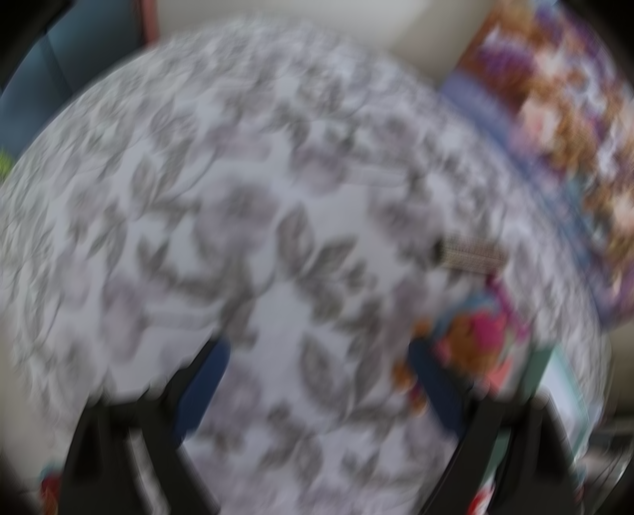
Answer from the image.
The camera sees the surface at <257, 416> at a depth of 13.4cm.
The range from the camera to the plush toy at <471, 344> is 11.7cm.
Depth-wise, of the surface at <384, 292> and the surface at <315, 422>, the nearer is the surface at <315, 422>.
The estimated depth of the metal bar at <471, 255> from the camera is 17.7cm.
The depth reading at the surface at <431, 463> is 13.7cm.
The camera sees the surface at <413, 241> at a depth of 18.6cm.
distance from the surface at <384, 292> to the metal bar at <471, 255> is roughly 8.8cm
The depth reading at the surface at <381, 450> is 13.8cm.
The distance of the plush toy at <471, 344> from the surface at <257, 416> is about 13.9cm.
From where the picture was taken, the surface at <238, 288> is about 15.5cm away.
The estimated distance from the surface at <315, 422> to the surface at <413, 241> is 15.4cm.
